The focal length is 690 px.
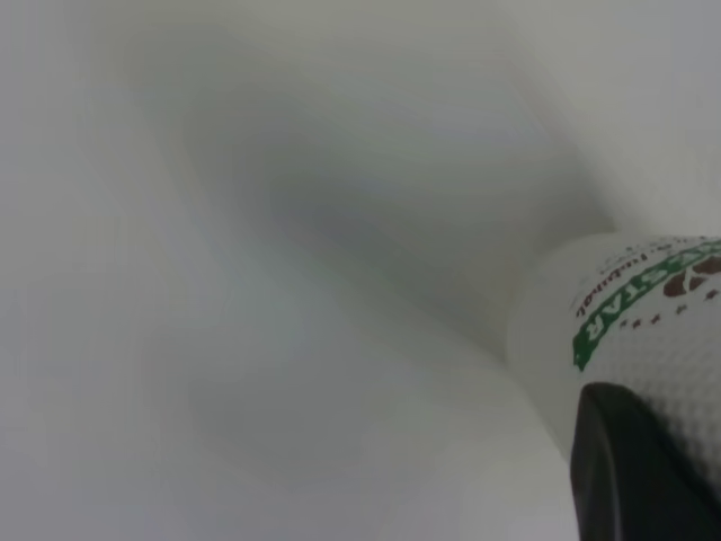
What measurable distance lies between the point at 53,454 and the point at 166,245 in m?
0.092

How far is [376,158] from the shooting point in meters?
0.255

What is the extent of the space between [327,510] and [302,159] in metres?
0.135

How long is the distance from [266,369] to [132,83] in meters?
0.114

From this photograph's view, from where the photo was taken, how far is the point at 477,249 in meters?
0.259

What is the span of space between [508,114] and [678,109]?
0.062 m

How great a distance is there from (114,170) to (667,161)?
7.92 inches

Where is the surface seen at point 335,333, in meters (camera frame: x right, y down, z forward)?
(-0.013, 0.021, 0.263)

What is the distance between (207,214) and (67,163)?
5.2cm

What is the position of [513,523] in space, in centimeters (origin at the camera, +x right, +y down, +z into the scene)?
(5.7, 9.6, 27.2)

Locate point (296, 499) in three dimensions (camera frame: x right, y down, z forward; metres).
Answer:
(-0.028, 0.086, 0.269)

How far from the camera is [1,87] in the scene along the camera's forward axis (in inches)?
9.68

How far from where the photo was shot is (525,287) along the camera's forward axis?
0.804 ft

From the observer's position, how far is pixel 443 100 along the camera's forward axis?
0.250m

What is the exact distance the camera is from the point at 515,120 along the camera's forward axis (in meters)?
0.251

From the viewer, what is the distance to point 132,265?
258mm

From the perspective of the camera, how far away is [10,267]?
9.99 inches

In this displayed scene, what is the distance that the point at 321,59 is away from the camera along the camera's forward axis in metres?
0.247
